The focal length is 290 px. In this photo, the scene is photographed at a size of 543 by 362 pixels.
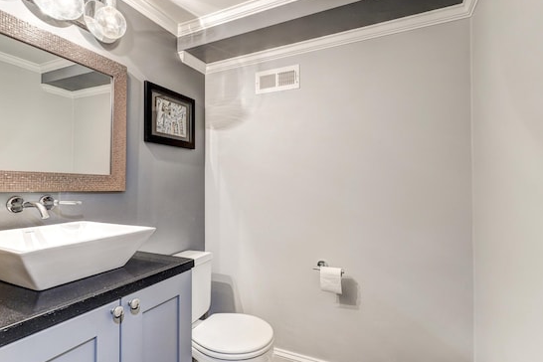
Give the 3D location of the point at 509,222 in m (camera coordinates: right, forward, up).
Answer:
(0.85, 1.12, -0.15)

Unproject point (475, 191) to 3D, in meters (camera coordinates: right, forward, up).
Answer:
(1.03, 1.57, -0.05)

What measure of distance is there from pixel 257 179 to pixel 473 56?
141cm

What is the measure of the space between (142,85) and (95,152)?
1.76 feet

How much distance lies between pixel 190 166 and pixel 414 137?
4.84ft

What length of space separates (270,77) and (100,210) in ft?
4.57

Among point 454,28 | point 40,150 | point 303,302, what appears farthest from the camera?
point 303,302

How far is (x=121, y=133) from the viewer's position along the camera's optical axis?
5.20 feet

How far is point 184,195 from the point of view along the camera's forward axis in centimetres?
208

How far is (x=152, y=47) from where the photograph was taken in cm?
183

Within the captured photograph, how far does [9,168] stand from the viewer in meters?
1.12

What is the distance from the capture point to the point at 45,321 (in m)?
0.73

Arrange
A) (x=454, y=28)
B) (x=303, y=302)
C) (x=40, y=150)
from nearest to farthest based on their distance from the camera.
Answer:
1. (x=40, y=150)
2. (x=454, y=28)
3. (x=303, y=302)

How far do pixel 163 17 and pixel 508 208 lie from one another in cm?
210

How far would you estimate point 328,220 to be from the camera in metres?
1.92

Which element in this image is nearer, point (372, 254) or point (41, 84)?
point (41, 84)

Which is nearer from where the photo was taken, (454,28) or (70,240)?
(70,240)

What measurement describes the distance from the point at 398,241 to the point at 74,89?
1910 mm

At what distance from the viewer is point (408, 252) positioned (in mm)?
1736

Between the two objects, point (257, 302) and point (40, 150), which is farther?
point (257, 302)

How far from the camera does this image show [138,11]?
173 centimetres

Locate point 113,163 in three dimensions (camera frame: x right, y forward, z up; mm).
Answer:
(-852, 1537, 94)

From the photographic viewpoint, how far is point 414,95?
1738 millimetres
